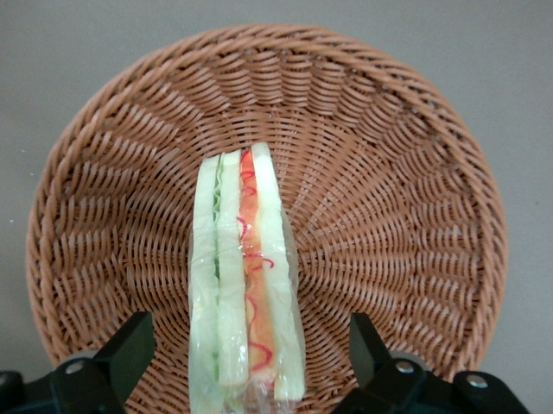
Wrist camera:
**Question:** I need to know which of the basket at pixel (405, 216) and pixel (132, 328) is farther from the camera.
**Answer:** basket at pixel (405, 216)

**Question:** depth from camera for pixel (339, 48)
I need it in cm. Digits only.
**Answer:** 18.8

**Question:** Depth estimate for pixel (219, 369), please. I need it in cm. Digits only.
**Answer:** 13.8

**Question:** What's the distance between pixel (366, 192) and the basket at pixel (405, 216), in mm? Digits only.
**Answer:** 36

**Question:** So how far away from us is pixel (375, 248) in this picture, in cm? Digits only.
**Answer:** 24.6

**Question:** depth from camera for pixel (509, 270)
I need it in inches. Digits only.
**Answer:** 10.7

